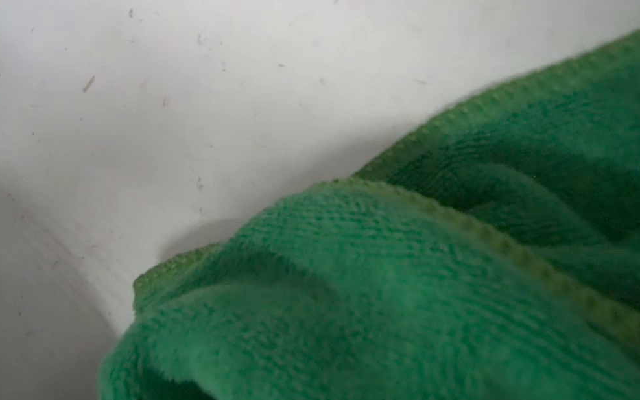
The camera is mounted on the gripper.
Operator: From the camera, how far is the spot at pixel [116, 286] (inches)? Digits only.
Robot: 5.7
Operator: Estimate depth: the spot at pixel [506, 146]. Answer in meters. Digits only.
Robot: 0.097
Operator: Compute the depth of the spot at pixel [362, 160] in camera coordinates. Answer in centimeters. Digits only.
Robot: 11.6
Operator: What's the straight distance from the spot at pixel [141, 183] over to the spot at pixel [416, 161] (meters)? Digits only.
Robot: 0.093
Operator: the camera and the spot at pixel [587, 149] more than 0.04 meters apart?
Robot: yes
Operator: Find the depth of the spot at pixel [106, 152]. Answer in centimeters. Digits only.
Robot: 15.2
